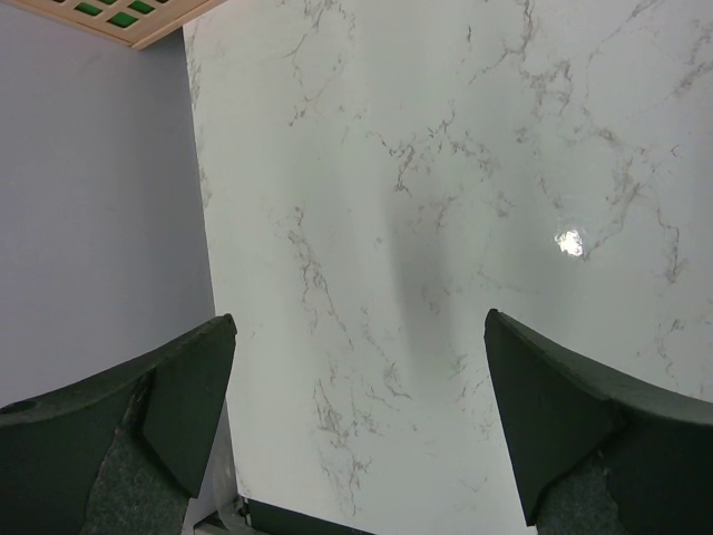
[INFO] camera proximity the surface at x=651, y=198 vs the surface at x=371, y=222: the surface at x=651, y=198
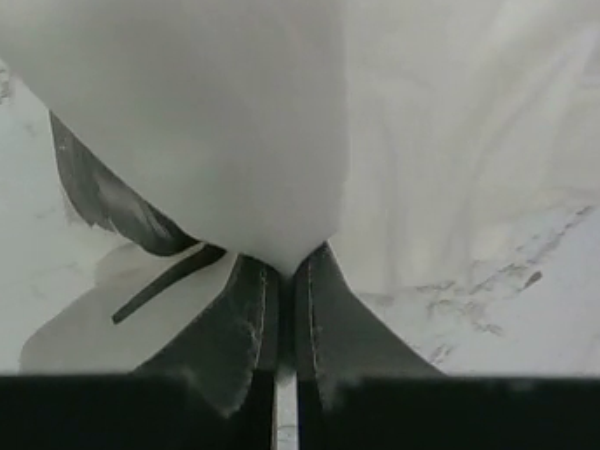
[INFO] camera proximity the surface at x=386, y=149 vs the surface at x=571, y=187: the surface at x=386, y=149
